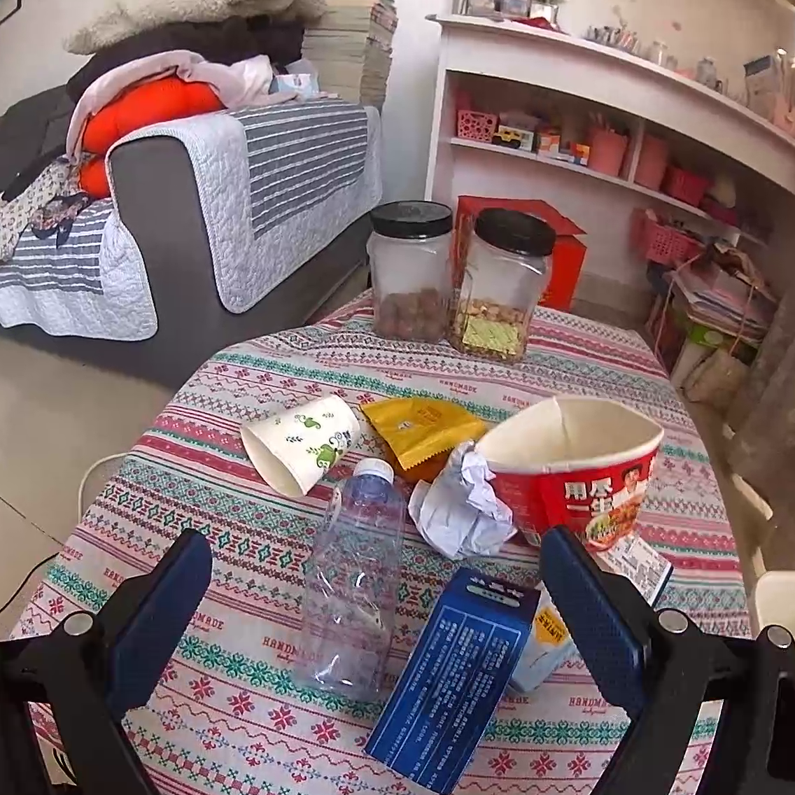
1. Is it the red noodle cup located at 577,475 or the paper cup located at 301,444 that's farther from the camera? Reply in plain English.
The paper cup is deeper.
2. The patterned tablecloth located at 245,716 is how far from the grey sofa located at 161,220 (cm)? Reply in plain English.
Approximately 61.6 centimetres.
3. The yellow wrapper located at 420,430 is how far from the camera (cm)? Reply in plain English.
Close to 35.7 centimetres.
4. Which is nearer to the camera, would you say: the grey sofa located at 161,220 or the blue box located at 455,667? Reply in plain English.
That would be the blue box.
